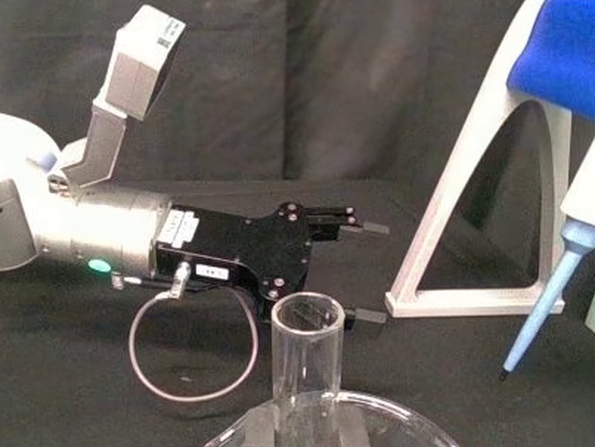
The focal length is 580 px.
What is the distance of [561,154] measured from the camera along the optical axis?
0.481m

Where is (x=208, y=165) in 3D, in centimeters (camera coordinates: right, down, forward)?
(-12.4, -8.0, 80.9)

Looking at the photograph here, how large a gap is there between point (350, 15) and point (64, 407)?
1.956 ft

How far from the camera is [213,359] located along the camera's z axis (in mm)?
443

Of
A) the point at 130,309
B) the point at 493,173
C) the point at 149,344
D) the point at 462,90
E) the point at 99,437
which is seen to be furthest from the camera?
the point at 493,173

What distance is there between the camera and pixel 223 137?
2.599 ft

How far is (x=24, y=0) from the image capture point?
68.3 cm

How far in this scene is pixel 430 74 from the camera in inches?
31.81

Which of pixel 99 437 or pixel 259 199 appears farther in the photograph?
pixel 259 199

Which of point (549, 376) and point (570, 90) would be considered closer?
point (570, 90)

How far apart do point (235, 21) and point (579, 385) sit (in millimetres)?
551

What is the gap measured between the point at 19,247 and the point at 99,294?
0.149 m

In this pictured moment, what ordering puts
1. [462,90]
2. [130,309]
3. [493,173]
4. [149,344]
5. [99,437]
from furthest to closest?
[493,173], [462,90], [130,309], [149,344], [99,437]

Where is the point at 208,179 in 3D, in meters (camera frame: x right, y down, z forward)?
(-0.125, -0.062, 0.817)

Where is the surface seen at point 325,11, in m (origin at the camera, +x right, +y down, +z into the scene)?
(0.035, -0.274, 0.761)

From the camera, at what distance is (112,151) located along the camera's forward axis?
0.320 meters

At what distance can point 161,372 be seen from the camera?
1.394ft

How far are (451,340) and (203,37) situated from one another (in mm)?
474

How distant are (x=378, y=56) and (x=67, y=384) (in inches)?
22.97

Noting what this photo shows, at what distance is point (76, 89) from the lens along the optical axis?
28.89 inches

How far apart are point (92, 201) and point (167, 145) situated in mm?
441

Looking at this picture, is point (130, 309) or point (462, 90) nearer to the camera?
point (130, 309)

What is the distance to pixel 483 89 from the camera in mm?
457
